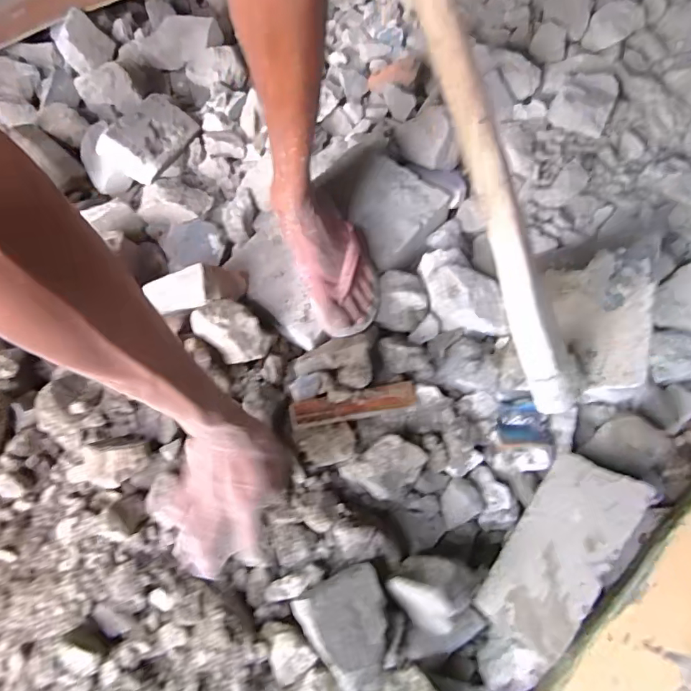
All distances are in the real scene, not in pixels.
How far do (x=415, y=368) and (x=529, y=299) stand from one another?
206 millimetres

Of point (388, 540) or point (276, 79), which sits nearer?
point (276, 79)

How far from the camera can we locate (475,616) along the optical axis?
1.897ft

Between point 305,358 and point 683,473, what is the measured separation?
0.54 meters

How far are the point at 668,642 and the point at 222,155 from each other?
3.155 feet

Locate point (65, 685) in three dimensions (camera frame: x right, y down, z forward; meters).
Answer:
(-0.297, 0.361, 0.491)

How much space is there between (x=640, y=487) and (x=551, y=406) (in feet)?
0.40

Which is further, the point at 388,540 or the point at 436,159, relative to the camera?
the point at 436,159

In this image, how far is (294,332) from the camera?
2.230ft

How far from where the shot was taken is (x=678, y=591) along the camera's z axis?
51.5cm

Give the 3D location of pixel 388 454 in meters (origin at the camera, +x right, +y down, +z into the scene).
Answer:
(0.054, 0.136, 0.581)

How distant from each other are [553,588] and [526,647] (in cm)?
7.6

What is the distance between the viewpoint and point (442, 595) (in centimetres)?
47.0

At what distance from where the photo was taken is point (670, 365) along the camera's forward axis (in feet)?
2.10

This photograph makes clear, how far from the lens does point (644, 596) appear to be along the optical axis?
1.696 feet

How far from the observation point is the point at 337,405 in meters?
0.60

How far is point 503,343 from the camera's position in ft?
2.23

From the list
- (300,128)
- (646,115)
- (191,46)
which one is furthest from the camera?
(191,46)

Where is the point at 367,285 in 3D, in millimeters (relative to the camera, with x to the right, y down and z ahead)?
(31, -86, 659)

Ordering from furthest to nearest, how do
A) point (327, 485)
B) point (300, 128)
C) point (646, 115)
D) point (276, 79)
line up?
point (646, 115)
point (327, 485)
point (300, 128)
point (276, 79)

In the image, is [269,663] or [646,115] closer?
[269,663]

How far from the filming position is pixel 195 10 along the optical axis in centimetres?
107.8

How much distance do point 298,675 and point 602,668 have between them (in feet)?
1.06
